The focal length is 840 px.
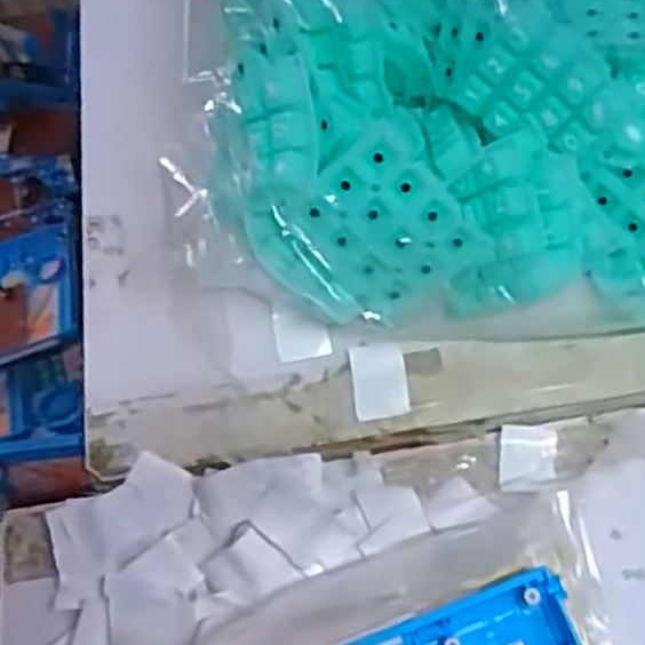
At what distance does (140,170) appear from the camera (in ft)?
1.220

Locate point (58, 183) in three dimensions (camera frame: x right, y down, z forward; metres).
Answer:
(-0.283, -0.151, 0.964)

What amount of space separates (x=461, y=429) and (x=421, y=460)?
0.020 meters

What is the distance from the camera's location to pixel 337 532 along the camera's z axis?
0.300 meters

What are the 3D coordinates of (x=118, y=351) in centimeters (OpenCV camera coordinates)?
(-7.7, 1.1, 33.5)

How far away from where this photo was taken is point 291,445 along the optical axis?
0.312 meters

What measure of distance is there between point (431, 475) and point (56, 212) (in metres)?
0.654

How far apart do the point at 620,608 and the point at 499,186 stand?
6.18 inches

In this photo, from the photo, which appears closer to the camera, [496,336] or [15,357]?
[496,336]

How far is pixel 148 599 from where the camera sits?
293 millimetres

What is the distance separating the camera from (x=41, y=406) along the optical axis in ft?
2.686

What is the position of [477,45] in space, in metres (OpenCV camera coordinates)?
(0.059, -0.104, 0.313)

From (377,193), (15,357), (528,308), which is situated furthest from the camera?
(15,357)

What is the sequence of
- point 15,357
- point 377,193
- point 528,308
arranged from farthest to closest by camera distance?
1. point 15,357
2. point 528,308
3. point 377,193

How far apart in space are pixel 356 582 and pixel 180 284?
13.7cm

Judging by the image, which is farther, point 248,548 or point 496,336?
point 496,336

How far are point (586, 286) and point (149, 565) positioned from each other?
0.618 feet

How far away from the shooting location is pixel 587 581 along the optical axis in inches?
10.63

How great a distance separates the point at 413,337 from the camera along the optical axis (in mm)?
325

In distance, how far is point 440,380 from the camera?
317 millimetres

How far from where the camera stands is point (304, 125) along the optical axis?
0.950 feet

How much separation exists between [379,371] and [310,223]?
0.063 meters
